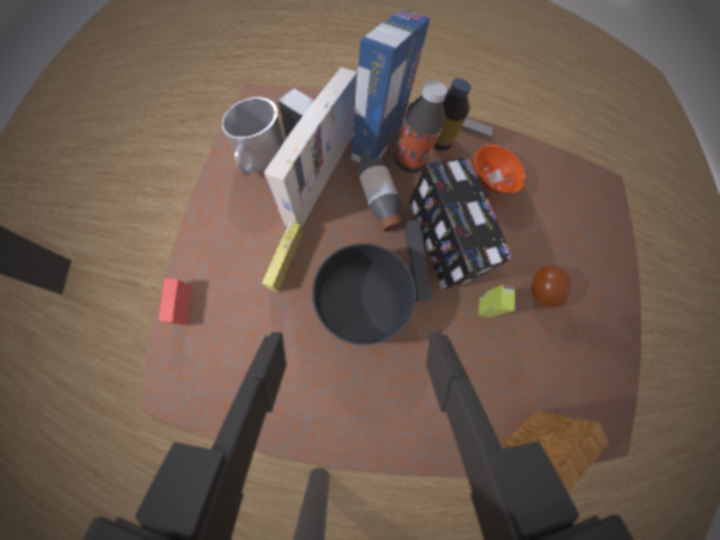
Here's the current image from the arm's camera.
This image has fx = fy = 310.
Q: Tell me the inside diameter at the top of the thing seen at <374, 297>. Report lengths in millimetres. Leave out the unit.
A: 119
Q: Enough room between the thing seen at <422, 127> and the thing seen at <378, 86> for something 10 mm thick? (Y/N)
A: Y.
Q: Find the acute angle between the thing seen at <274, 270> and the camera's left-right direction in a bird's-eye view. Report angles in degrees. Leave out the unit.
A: 70
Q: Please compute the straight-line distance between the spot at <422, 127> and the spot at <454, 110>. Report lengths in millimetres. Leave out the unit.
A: 83
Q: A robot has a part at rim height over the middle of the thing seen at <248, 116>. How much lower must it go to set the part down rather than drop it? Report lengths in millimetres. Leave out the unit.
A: 90
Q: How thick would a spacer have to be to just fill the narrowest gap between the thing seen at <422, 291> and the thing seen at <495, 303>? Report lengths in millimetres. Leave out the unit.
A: 81
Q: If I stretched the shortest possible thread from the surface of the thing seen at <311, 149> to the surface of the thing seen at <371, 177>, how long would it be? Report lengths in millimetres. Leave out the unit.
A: 39
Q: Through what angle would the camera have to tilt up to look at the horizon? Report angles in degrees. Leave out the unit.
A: 75
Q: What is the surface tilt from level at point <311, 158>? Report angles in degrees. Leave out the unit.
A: 90
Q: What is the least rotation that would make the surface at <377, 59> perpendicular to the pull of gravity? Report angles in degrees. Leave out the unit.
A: 90
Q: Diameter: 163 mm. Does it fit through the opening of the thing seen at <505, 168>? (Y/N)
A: N.
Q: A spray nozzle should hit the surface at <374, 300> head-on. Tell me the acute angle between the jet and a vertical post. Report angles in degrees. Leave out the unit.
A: 0
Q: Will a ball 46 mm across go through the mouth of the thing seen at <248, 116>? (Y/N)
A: Y.
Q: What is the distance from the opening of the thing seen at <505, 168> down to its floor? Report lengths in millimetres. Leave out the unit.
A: 38
